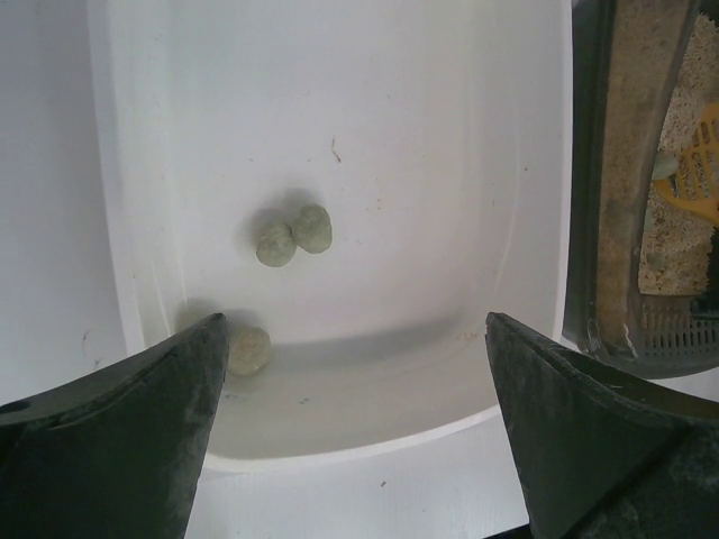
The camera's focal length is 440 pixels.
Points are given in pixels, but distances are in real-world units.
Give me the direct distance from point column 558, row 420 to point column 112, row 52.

Somewhere around 22.6 cm.

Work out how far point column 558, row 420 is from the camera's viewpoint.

9.6 cm, roughly.

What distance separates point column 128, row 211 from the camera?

Roughly 20.2 cm from the viewpoint.

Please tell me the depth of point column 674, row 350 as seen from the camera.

Depth: 36.9 cm.

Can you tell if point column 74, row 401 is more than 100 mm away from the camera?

No

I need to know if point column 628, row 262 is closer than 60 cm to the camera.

Yes

